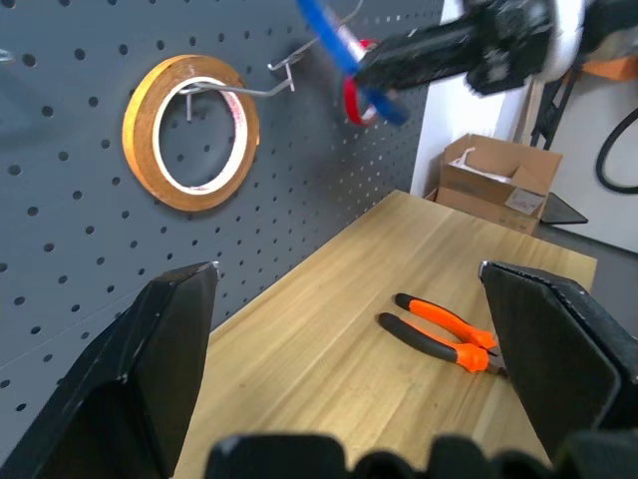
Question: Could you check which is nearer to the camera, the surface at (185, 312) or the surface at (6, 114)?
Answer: The surface at (185, 312)

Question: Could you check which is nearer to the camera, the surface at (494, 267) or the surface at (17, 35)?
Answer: The surface at (494, 267)

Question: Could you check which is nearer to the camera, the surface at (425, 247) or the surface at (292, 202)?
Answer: The surface at (292, 202)

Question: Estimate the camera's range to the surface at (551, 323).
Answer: Around 7.6 centimeters

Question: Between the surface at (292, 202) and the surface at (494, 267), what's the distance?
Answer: Around 31.8 centimeters

